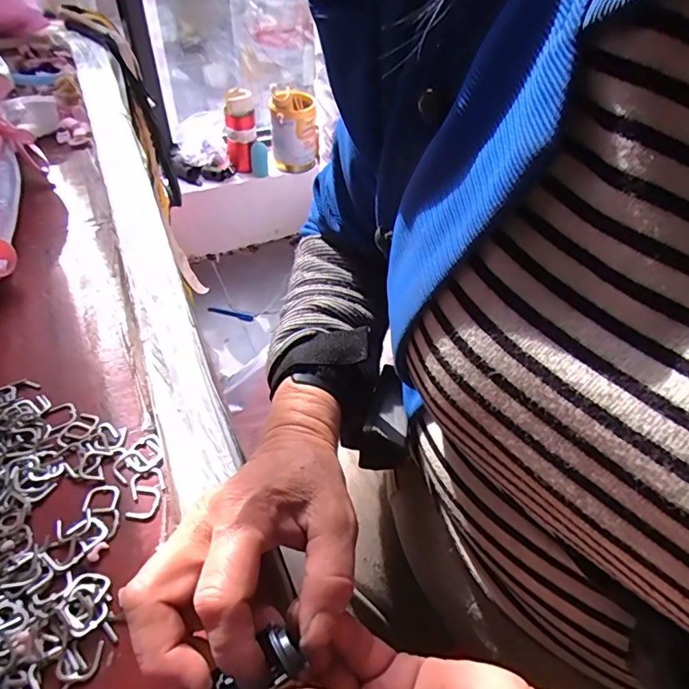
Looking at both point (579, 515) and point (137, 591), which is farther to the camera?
point (137, 591)

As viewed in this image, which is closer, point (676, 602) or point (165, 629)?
point (676, 602)

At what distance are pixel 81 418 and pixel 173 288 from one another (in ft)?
0.396

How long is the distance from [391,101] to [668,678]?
0.794 feet

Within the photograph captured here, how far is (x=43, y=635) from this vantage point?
0.790ft

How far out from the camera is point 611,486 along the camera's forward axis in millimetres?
152

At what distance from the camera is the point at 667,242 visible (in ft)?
0.456

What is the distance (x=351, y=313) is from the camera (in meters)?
0.310

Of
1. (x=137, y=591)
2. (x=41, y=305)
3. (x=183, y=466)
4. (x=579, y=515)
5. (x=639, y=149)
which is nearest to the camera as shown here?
(x=639, y=149)

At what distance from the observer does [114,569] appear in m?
0.266

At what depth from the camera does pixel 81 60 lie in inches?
25.51

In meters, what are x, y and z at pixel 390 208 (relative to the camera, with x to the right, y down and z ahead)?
(0.022, -0.066, 0.239)

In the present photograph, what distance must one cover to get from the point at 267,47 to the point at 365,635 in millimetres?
1821

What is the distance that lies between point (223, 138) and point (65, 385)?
3.998 feet

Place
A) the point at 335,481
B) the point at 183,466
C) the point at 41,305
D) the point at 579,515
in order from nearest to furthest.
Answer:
the point at 579,515
the point at 335,481
the point at 183,466
the point at 41,305

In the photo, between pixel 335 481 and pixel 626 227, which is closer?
pixel 626 227

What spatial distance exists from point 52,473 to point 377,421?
0.199 m

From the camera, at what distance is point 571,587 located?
0.223 metres

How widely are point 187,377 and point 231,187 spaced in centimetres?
117.3

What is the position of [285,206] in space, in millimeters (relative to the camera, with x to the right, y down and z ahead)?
(-180, -424, 1514)

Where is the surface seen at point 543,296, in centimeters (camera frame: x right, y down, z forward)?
(6.6, -1.6, 16.5)

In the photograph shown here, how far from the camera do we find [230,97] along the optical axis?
128.4 cm

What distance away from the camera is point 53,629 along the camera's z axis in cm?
24.3
